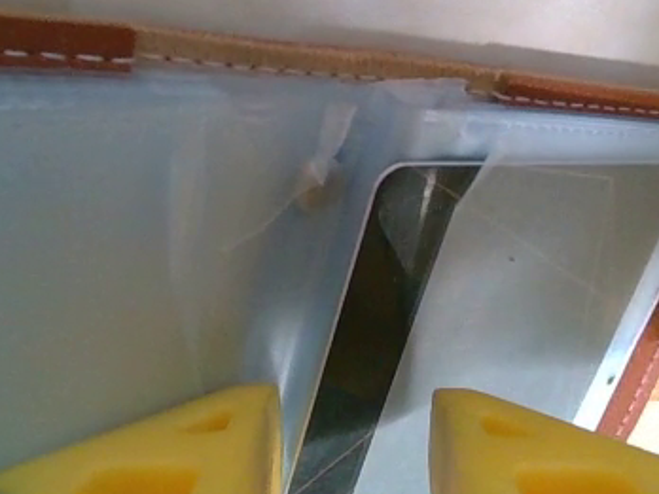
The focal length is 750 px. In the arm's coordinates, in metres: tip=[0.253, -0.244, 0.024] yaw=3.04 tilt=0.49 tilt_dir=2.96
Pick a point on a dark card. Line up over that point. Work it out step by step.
Dark card: at (368, 298)
Spot straight below the gripper: (345, 404)
Offset right in the picture ≈ 0.003 m
Offset up in the picture ≈ 0.016 m
Picture right, in the arm's axes = (cos(yaw), sin(yaw)) = (cos(3.04), sin(3.04)) = (-0.995, 0.101)
Picture up, in the arm's axes = (-sin(yaw), cos(yaw)) = (-0.101, -0.995)
Move = offset right × picture right + offset up × picture up = 0.003 × (-0.995, 0.101) + 0.016 × (-0.101, -0.995) = (-0.005, -0.016) m
New position = tip + move = (0.253, -0.244) + (-0.005, -0.016) = (0.248, -0.260) m
Length of the move = √((-0.005)² + (-0.016)²) = 0.017 m
Lined up before the move (within 0.02 m)? 0.017 < 0.02, so yes
